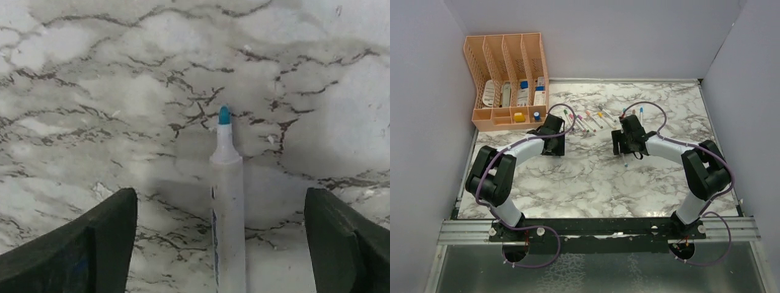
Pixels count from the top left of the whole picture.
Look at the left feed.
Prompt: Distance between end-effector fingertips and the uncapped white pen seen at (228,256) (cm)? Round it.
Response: approx. 3 cm

